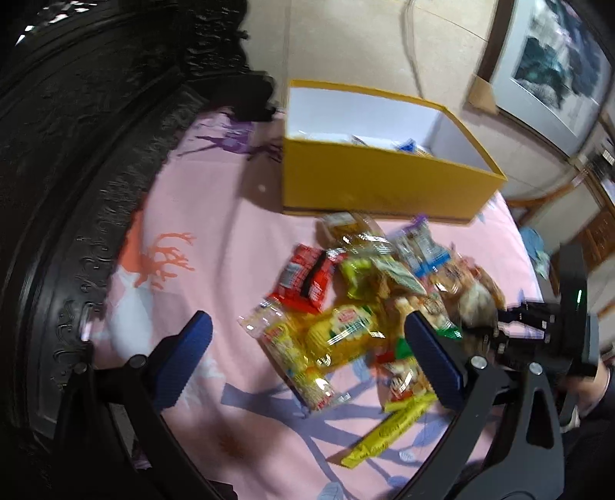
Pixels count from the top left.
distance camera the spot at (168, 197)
31.8 centimetres
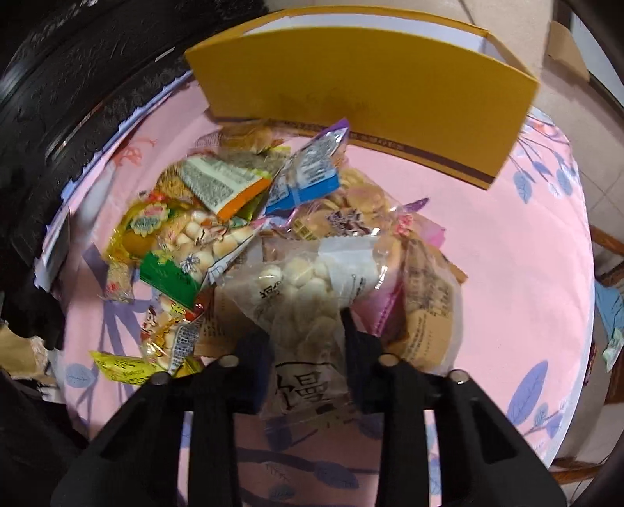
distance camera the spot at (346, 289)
11.3 centimetres
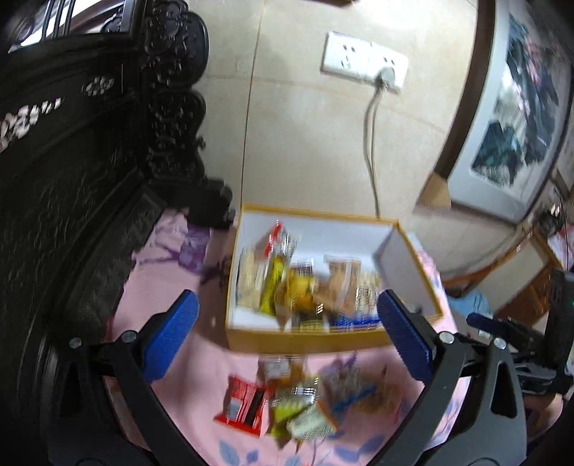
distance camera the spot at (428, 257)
52.8 centimetres
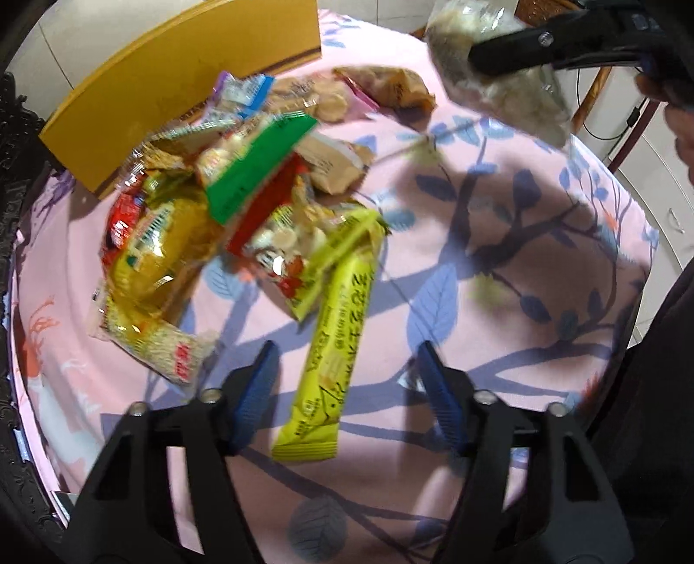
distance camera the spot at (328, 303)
12.4 centimetres
